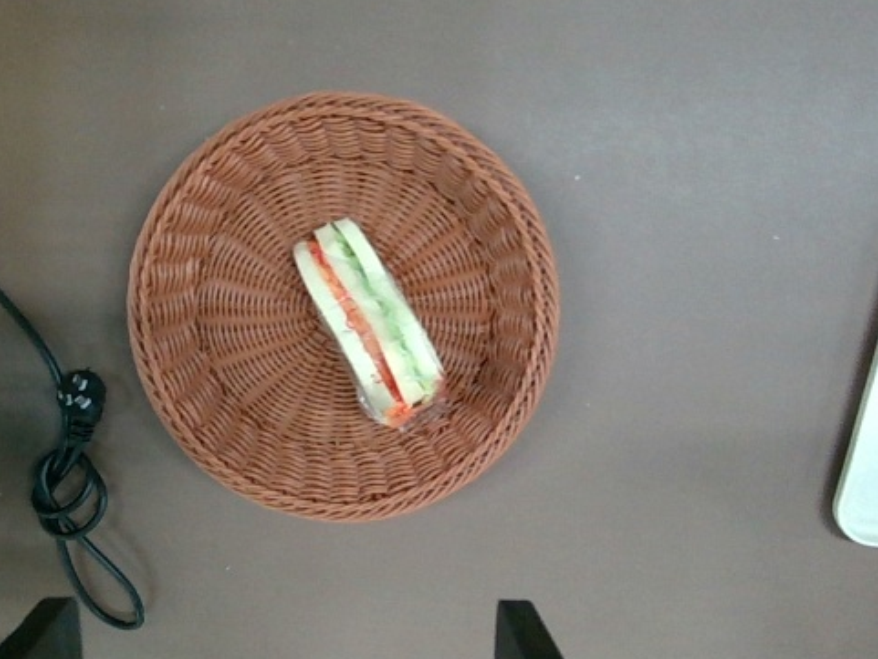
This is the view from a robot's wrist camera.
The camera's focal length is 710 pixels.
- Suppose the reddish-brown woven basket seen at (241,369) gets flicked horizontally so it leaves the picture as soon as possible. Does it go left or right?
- left
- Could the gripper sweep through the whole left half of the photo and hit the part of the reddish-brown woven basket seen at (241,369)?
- yes
